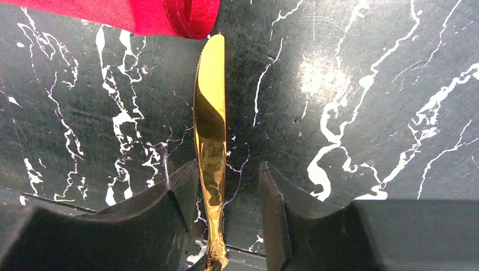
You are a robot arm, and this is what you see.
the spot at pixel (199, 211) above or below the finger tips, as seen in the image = below
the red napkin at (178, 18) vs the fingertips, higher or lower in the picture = higher
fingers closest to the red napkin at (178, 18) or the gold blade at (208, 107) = gold blade
